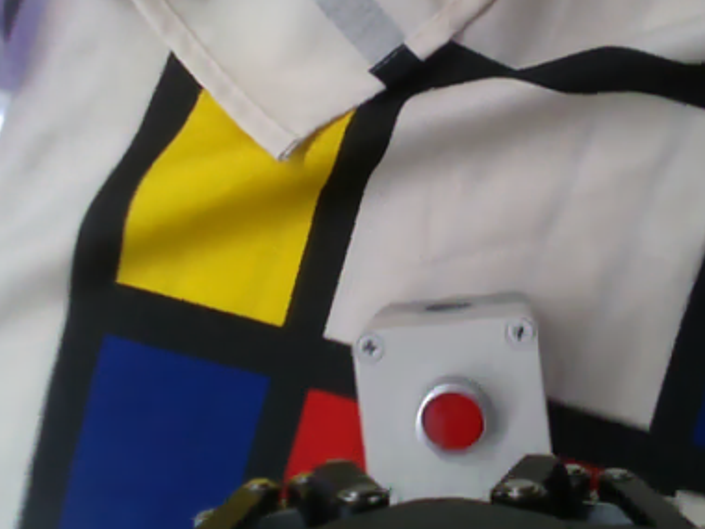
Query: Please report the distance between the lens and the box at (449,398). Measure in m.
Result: About 0.320 meters
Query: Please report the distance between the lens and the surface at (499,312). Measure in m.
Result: About 0.339 meters
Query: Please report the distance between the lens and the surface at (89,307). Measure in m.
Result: About 0.432 meters
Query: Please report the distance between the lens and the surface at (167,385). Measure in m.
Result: About 0.432 meters
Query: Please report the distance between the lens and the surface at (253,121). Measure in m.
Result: About 0.391 meters
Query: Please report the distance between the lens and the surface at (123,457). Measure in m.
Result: About 0.439 meters
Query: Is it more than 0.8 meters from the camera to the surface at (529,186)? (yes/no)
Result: No
